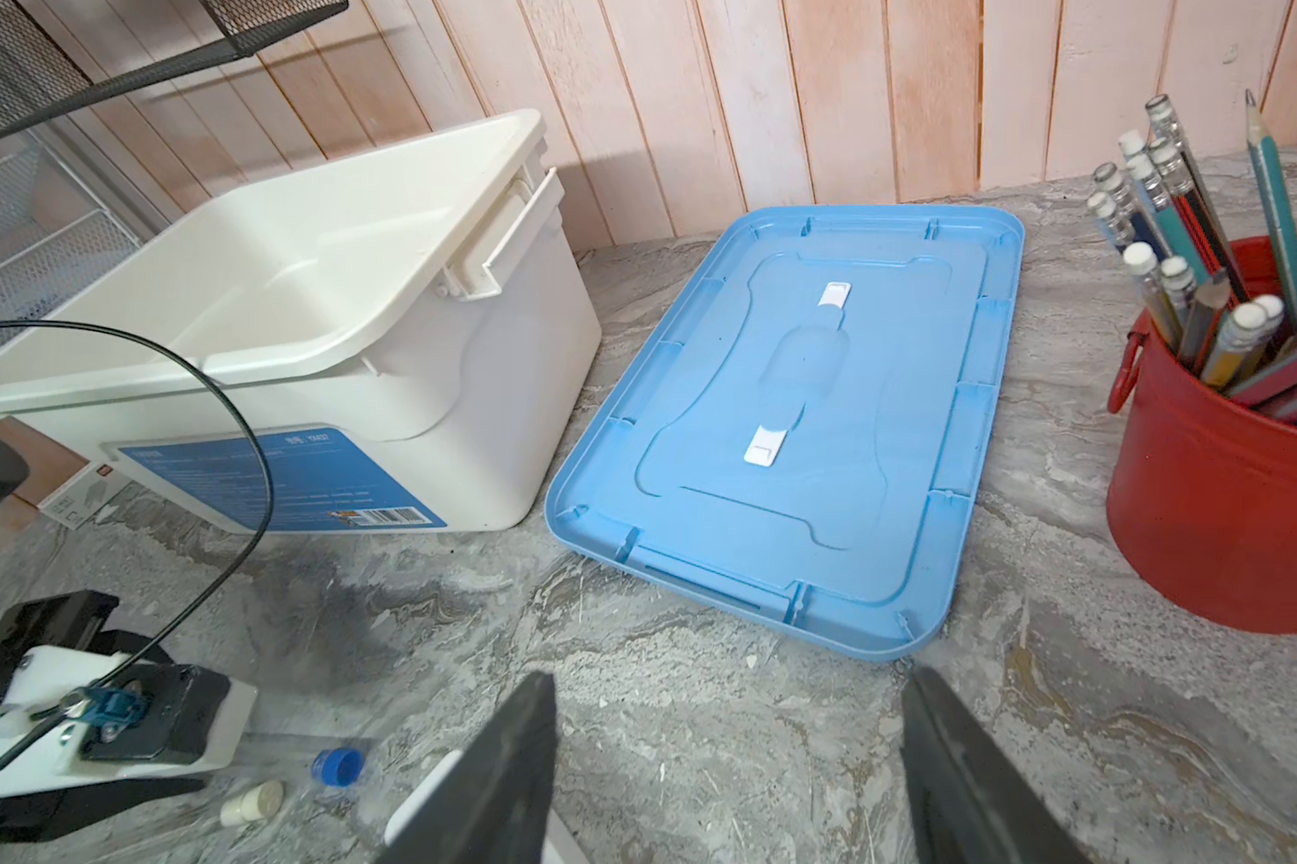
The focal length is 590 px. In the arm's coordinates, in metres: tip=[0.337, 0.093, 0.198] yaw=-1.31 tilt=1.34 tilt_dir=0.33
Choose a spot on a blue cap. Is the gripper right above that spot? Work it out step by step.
Blue cap: at (339, 764)
Spot straight below the gripper: below the picture
Gap right in the picture ≈ -0.249 m
Gap up in the picture ≈ 0.063 m
Picture right, in the arm's axes = (cos(yaw), sin(yaw)) = (cos(-1.31), sin(-1.31)) = (0.258, -0.966)
Picture up, in the arm's axes = (-sin(yaw), cos(yaw)) = (0.966, 0.258)
Move = gap right · picture right + gap up · picture up = -0.249 · (0.258, -0.966) + 0.063 · (0.966, 0.258) = (-0.003, 0.257) m
New position = tip + move = (0.337, 0.093) + (-0.003, 0.257) = (0.334, 0.350) m
Distance to move = √((-0.003)² + 0.257²) = 0.257 m
Lined up (within 0.02 m)? 0.257 ≥ 0.02, so no
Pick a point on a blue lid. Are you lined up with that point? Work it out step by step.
Blue lid: at (771, 469)
Spot straight below the gripper: below the picture
Gap right in the picture ≈ -0.020 m
Gap up in the picture ≈ 0.189 m
Picture right, in the arm's axes = (cos(yaw), sin(yaw)) = (cos(-1.31), sin(-1.31)) = (0.258, -0.966)
Picture up, in the arm's axes = (-sin(yaw), cos(yaw)) = (0.966, 0.258)
Move = gap right · picture right + gap up · picture up = -0.020 · (0.258, -0.966) + 0.189 · (0.966, 0.258) = (0.177, 0.068) m
New position = tip + move = (0.337, 0.093) + (0.177, 0.068) = (0.514, 0.161) m
Distance to move = √(0.177² + 0.068²) = 0.190 m
Lined up (within 0.02 m)? 0.190 ≥ 0.02, so no
